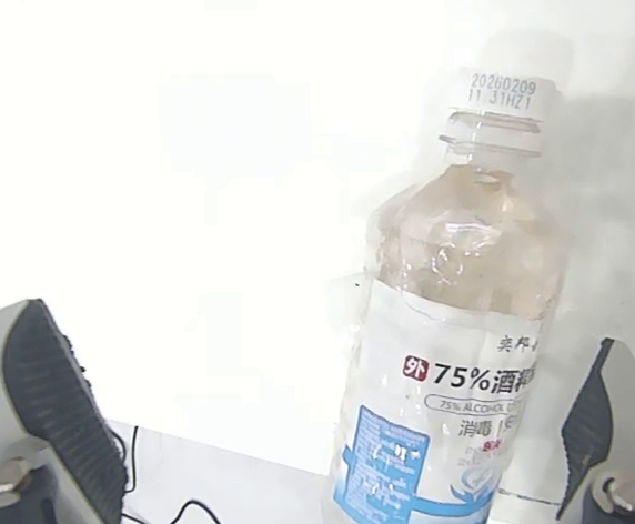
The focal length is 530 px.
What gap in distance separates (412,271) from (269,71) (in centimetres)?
10.5

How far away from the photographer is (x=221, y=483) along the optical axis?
1.074 meters

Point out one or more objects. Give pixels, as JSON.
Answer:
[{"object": "clear plastic bottle", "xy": [444, 392]}]

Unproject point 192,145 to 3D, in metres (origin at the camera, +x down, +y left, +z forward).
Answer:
(-0.049, 0.053, 0.234)

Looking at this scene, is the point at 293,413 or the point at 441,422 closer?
the point at 441,422

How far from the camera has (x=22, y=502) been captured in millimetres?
79

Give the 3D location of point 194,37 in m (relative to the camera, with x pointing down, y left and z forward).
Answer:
(-0.089, 0.049, 0.220)

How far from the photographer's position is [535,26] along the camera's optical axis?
0.590 feet

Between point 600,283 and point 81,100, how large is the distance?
231 millimetres

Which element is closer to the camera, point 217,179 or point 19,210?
point 217,179

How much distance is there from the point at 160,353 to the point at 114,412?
0.189 ft

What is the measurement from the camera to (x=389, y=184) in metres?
0.210

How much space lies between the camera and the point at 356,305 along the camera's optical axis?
0.229m

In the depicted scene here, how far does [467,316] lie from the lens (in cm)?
15.4

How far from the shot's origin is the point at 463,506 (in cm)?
17.2

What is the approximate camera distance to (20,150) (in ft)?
0.869

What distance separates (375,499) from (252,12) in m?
0.184

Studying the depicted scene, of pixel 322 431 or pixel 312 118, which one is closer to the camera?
pixel 312 118
